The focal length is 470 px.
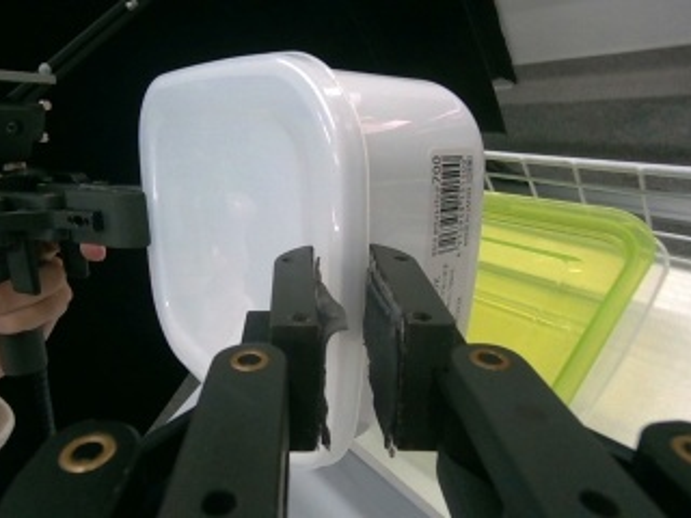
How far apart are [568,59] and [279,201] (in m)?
2.14

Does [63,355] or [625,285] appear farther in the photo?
[63,355]

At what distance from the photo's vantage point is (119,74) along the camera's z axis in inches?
39.12

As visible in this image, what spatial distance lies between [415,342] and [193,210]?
12.2 centimetres

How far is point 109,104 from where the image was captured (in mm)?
1001

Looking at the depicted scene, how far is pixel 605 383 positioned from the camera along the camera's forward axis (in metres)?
0.20

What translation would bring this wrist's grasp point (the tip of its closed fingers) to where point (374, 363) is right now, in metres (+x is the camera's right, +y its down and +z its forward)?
(0.007, 0.013, -0.022)

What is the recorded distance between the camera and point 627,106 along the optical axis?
161.7cm

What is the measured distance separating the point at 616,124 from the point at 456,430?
5.906ft

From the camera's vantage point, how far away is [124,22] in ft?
3.16

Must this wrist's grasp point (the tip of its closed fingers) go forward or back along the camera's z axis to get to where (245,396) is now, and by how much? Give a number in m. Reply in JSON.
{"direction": "back", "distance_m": 0.052}

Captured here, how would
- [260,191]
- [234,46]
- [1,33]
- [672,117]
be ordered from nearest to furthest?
1. [260,191]
2. [1,33]
3. [234,46]
4. [672,117]

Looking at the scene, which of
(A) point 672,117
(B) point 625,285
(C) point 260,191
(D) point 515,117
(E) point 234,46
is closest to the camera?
(C) point 260,191

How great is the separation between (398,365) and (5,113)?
0.839 ft

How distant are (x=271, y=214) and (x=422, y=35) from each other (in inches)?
54.47

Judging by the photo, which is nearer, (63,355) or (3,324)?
(3,324)

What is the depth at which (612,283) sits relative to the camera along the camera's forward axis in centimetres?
18.9

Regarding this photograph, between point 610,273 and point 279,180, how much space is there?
0.14 metres

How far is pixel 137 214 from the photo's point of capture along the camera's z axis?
0.19 meters

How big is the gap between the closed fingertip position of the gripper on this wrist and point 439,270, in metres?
0.04

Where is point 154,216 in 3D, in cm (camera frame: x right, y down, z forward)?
(-8.2, -1.8, 19.4)

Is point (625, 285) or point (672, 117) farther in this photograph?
point (672, 117)

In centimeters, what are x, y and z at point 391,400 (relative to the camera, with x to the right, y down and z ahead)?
(0.8, 2.4, 8.0)

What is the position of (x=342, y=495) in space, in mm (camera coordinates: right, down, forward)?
(-4, 220, 436)

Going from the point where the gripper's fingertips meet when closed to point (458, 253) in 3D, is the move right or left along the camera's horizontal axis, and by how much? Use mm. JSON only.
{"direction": "right", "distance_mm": 36}

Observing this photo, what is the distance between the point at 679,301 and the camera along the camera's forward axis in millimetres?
208

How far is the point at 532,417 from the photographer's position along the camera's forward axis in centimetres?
6.0
